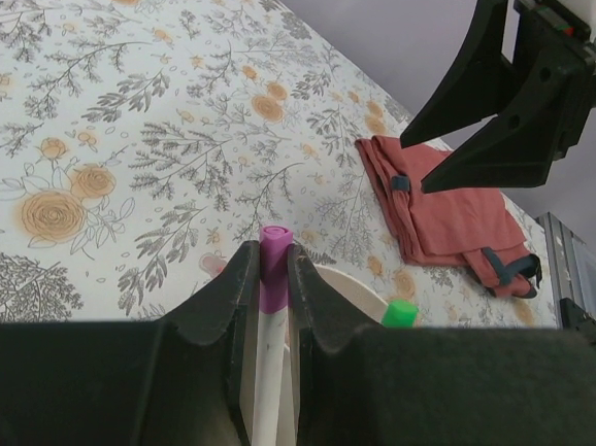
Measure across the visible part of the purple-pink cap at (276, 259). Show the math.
Real size ≈ 3.1 cm
Edge pixels: (276, 226), (276, 311)
Size in the image = 311 - 226 = 85 px
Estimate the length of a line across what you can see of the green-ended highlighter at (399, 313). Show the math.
Real size ≈ 1.9 cm
Edge pixels: (384, 313), (417, 313)
Size in the image = 417 - 384 = 33 px
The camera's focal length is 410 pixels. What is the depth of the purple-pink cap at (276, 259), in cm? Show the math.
Depth = focal length * real size / size in the image = 410 * 3.1 / 85 = 15.0 cm
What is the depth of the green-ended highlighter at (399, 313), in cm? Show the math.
Depth = focal length * real size / size in the image = 410 * 1.9 / 33 = 23.6 cm
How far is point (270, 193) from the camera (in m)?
0.39
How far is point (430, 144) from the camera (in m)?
0.62
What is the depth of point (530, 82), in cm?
23.0
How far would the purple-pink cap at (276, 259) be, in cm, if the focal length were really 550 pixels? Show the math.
Depth = focal length * real size / size in the image = 550 * 3.1 / 85 = 20.1 cm
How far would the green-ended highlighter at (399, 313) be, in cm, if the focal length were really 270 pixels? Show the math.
Depth = focal length * real size / size in the image = 270 * 1.9 / 33 = 15.5 cm
